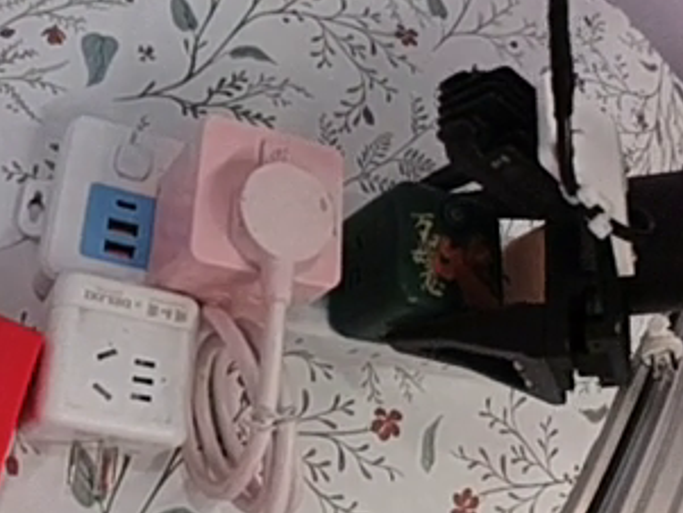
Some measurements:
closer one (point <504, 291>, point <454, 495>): point <504, 291>
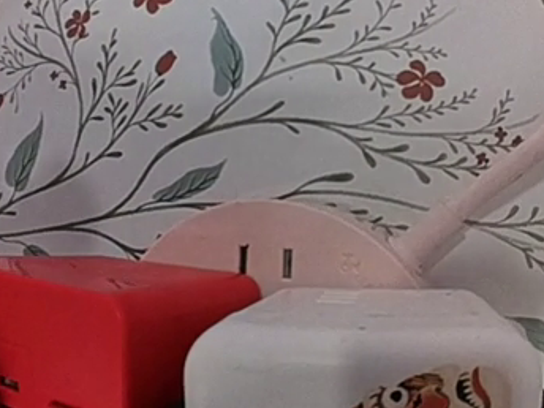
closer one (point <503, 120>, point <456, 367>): point <456, 367>
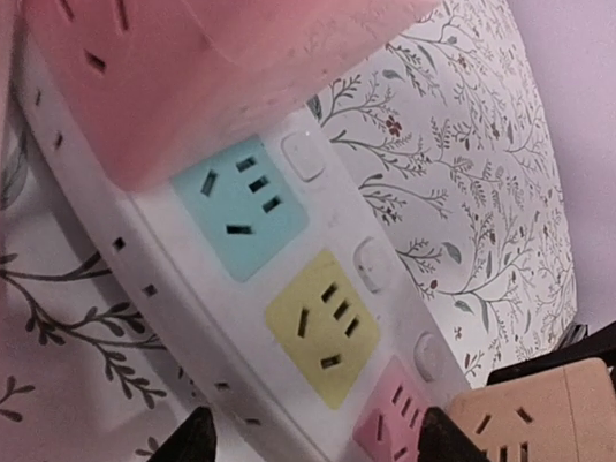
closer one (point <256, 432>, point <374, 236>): point <256, 432>
